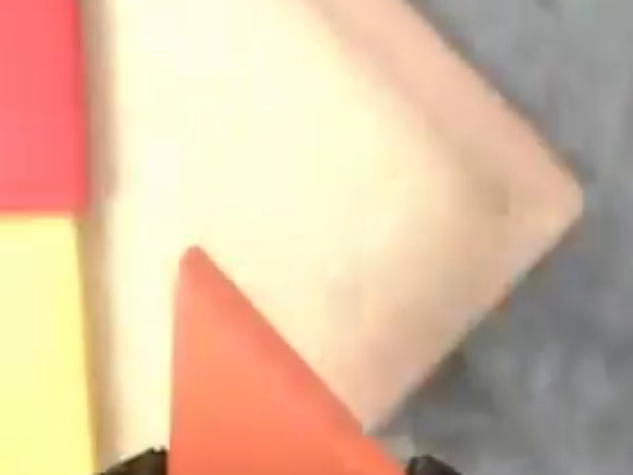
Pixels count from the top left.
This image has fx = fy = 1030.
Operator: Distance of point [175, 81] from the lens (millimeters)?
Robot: Point [175, 81] sits about 179 mm away.
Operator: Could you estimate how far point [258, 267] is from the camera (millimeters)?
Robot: Somewhere near 186 mm.
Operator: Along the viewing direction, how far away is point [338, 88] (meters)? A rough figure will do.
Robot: The depth is 0.18 m.
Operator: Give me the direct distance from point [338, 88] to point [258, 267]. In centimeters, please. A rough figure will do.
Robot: Straight line: 3 cm.
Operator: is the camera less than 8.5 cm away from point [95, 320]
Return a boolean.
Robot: false
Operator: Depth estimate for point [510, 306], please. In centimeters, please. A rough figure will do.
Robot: Roughly 19 cm.
